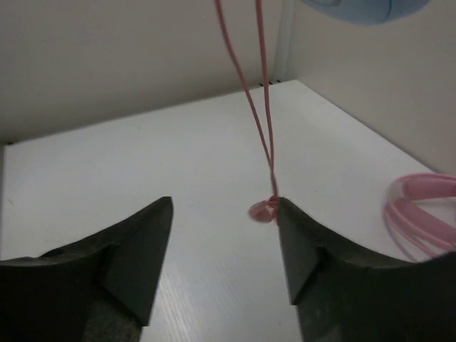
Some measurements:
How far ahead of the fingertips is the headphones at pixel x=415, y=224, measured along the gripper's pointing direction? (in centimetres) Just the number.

10.7

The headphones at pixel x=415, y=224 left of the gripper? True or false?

False

